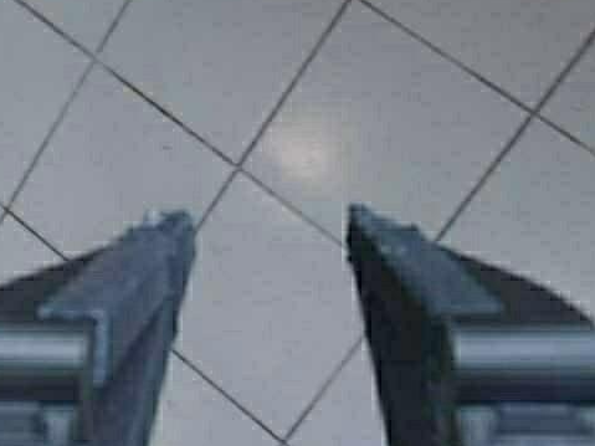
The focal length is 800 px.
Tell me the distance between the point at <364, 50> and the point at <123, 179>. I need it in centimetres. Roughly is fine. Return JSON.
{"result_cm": 41}
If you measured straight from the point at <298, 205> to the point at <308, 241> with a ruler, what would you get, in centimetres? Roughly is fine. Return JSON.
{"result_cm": 5}
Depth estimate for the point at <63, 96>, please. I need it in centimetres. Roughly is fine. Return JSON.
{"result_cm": 123}
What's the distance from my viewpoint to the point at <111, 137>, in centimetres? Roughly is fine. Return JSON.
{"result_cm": 122}
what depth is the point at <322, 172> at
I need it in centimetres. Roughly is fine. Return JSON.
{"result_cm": 114}
